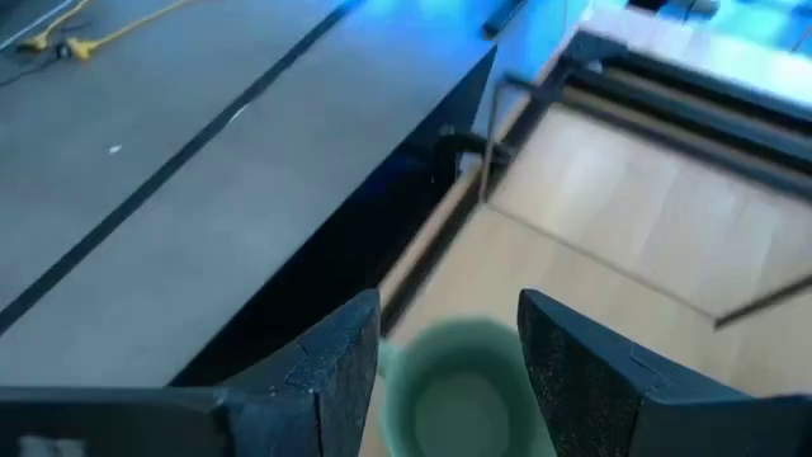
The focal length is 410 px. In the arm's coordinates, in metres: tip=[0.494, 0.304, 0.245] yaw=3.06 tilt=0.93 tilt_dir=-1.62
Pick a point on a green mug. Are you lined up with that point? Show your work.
Green mug: at (470, 356)
Going straight down, the gripper lands at: (440, 430)
Offset right in the picture ≈ 0.016 m
Offset up in the picture ≈ 0.022 m
Picture right, in the arm's axes = (cos(yaw), sin(yaw)) = (cos(3.06), sin(3.06)) = (-0.997, 0.082)
Picture up, in the arm's axes = (-sin(yaw), cos(yaw)) = (-0.082, -0.997)
Move = offset right × picture right + offset up × picture up = 0.016 × (-0.997, 0.082) + 0.022 × (-0.082, -0.997) = (-0.018, -0.021) m
Target = tip + move = (0.494, 0.304) + (-0.018, -0.021) = (0.476, 0.283) m
Length of the move = √((-0.018)² + (-0.021)²) = 0.028 m
Lined up (within 0.02 m)? 0.028 ≥ 0.02, so no
